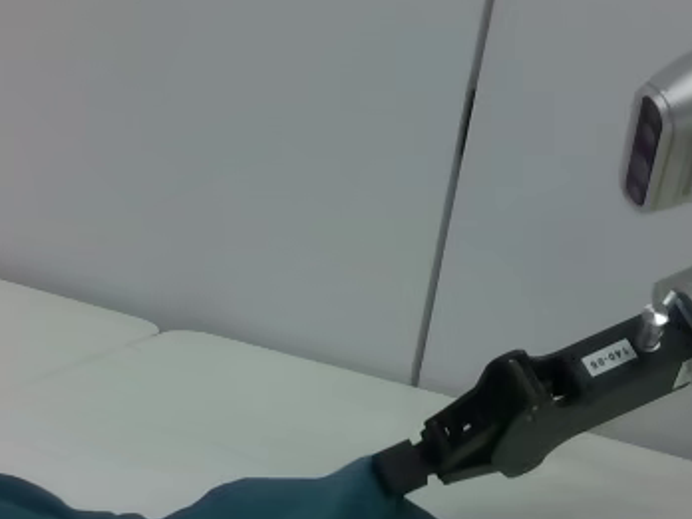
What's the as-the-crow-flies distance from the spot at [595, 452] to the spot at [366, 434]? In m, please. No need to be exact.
0.15 meters
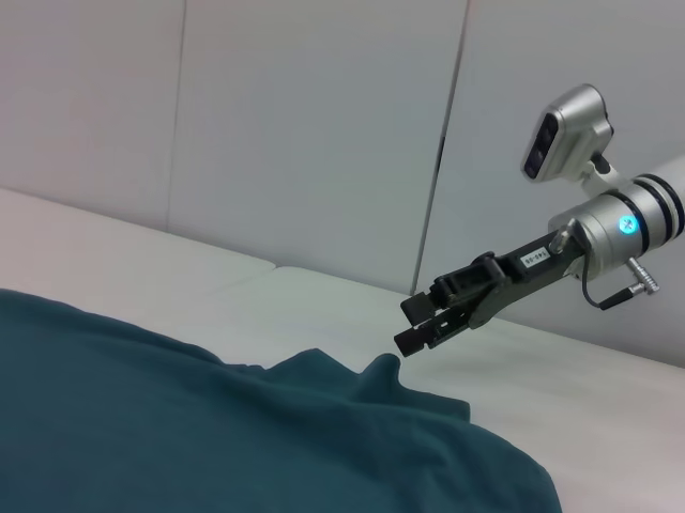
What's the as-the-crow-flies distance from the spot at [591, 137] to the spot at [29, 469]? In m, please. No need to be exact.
0.49 meters
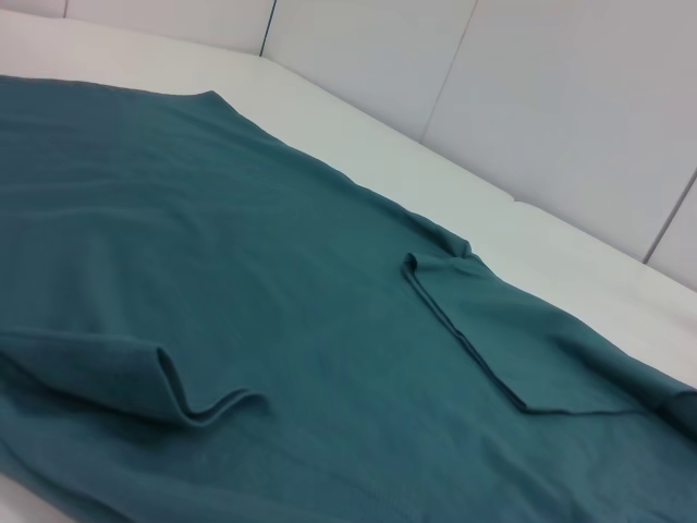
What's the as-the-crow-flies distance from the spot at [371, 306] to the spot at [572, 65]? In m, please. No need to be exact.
0.60 meters
